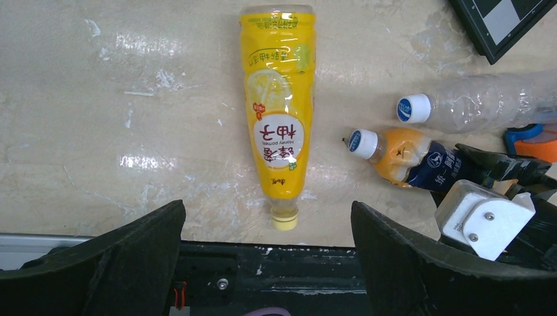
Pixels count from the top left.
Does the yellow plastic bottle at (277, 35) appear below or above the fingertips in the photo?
above

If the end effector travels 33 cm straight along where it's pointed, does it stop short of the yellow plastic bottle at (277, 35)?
no

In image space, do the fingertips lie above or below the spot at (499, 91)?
below

